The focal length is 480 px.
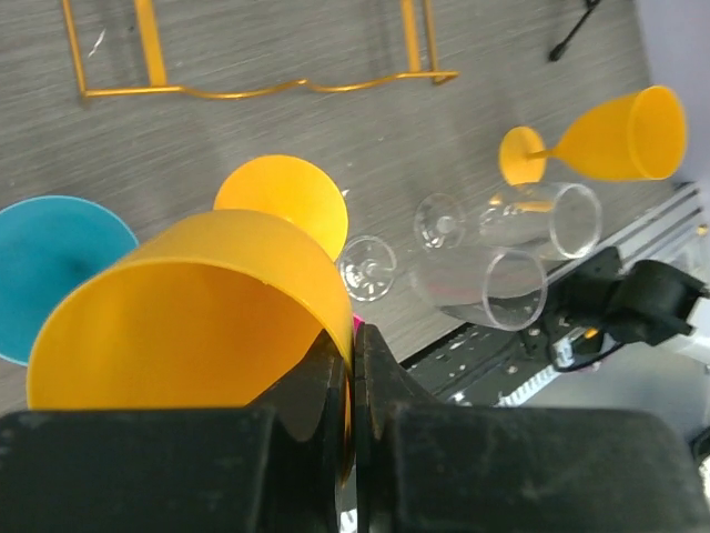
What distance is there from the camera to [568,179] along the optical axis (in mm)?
619

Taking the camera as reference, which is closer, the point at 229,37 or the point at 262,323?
the point at 262,323

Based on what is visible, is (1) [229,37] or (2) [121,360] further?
(1) [229,37]

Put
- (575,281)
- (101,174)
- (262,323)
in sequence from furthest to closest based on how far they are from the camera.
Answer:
1. (575,281)
2. (101,174)
3. (262,323)

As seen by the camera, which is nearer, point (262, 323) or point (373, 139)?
point (262, 323)

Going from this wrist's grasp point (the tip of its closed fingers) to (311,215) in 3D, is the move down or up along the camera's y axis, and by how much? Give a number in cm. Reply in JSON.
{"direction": "up", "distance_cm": 4.6}

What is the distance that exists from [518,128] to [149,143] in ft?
1.349

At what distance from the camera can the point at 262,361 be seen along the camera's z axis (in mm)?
166

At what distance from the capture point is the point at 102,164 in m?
0.385

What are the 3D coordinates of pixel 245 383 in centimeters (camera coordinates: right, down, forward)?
(-3.7, 4.0, 16.3)

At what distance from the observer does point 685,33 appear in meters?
0.658

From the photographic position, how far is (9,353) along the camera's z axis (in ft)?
0.754

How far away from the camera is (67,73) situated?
0.370 meters

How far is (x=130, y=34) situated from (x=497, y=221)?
34.3 centimetres

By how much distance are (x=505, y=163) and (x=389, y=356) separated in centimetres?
51.2

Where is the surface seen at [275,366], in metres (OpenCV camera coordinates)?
(-0.027, 0.035, 0.166)

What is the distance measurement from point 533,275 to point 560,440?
30.0 cm

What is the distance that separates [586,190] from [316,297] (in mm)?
329

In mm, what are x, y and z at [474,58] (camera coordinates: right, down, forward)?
(135, -235, 540)

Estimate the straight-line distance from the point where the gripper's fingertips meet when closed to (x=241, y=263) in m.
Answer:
0.053

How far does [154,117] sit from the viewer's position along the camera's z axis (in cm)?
39.9

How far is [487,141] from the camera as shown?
555 mm

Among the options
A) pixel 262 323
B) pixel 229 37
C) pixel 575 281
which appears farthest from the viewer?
pixel 575 281

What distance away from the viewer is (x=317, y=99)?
0.461 meters

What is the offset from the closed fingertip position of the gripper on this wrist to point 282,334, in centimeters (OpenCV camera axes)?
(-2.2, 0.5, 1.8)

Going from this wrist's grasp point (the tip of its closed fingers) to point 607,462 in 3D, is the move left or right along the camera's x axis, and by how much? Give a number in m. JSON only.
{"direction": "right", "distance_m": 0.020}

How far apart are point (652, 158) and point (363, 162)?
28.0 centimetres
